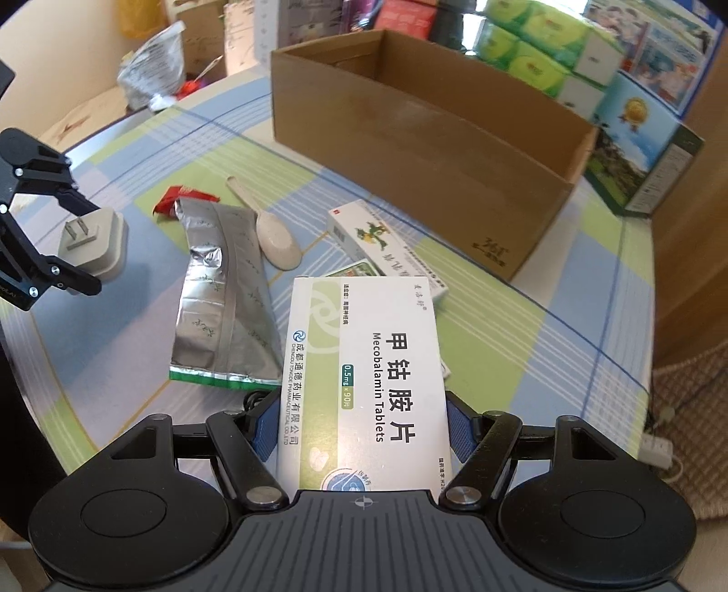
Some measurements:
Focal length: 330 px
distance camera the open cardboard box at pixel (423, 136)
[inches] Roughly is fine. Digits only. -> 10
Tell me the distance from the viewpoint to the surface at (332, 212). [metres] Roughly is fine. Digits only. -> 0.30
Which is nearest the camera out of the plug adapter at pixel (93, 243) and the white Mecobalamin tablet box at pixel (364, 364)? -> white Mecobalamin tablet box
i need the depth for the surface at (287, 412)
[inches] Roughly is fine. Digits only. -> 5
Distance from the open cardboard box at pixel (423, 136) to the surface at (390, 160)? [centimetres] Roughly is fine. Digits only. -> 5
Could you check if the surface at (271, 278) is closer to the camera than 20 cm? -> no
